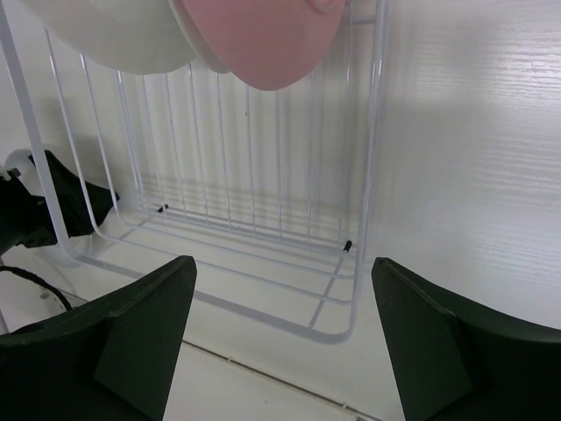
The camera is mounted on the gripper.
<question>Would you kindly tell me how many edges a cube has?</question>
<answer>Twelve edges</answer>
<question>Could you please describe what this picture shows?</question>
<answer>A white wire rack holding a pink plate and pale plates or dishes stands on a light surface, with two dark gripper fingers reaching in from the bottom of the view.</answer>
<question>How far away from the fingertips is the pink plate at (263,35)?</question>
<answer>The pink plate at (263,35) is 10.2 centimetres away.</answer>
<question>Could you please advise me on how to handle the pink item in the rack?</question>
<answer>Grip it gently by its rim and lift it straight out of the rack so it doesn't knock against its neighbours.</answer>
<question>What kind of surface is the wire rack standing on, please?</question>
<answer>A smooth, pale, whitish surface</answer>
